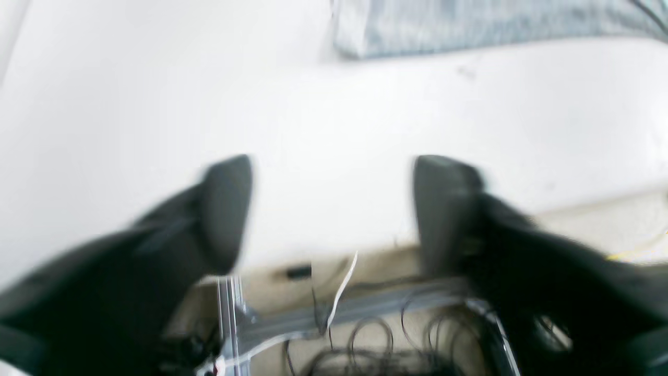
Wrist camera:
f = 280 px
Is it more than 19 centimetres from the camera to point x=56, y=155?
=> Yes
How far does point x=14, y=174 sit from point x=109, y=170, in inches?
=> 5.5 inches
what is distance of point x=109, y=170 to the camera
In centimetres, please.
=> 25.1 centimetres
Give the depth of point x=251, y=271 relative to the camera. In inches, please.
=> 7.6 inches
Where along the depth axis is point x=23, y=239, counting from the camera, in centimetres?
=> 25.9 centimetres
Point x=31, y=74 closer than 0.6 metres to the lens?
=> Yes
